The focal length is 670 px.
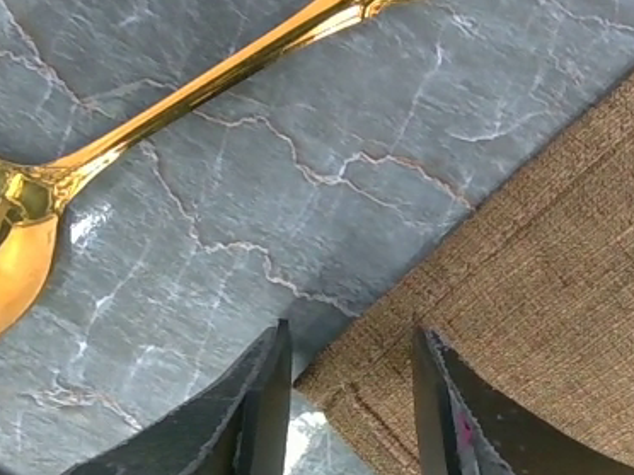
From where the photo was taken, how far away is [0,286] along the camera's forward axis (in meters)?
0.136

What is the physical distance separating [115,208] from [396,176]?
62 mm

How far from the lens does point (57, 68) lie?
0.142m

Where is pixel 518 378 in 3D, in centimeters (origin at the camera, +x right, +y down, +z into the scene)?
(4.8, 3.4, 15.5)

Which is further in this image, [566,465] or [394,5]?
[394,5]

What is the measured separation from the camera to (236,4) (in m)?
0.139

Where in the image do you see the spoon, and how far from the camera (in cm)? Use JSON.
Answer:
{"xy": [220, 75], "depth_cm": 13.8}

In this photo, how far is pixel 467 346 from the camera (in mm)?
154

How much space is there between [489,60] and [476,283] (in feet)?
0.161

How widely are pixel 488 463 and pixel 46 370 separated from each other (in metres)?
0.116

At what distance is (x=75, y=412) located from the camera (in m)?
0.159

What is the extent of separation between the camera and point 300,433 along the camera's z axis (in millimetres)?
159

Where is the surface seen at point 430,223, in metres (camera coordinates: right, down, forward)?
(0.025, -0.003, 0.148)

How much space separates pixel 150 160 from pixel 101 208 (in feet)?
0.050

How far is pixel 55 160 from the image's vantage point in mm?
145

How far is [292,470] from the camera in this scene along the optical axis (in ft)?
0.530

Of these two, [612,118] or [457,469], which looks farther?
[612,118]
